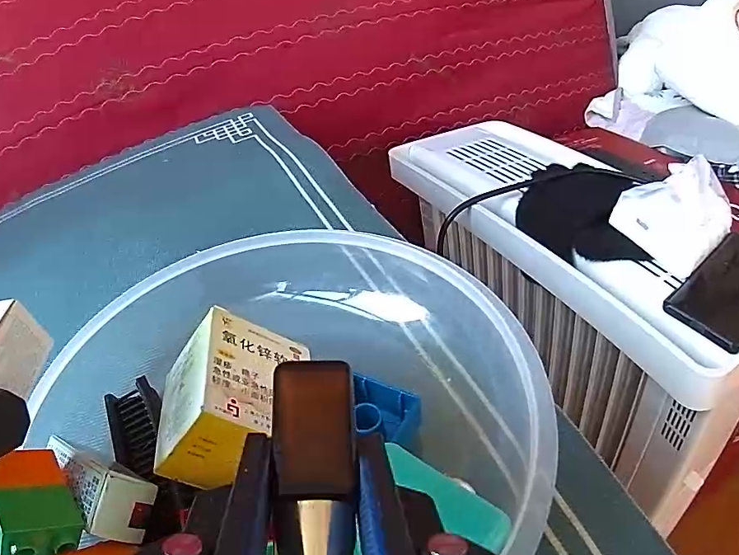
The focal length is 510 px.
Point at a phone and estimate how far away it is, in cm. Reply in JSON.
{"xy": [725, 289], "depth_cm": 31.4}
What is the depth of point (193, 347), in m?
0.182
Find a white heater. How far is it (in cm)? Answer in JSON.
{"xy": [610, 293], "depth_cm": 37.9}
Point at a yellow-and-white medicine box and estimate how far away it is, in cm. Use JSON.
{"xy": [222, 397], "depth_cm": 15.6}
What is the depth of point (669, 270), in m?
0.351
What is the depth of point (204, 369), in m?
0.159
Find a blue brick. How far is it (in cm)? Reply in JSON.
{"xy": [391, 409], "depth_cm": 18.5}
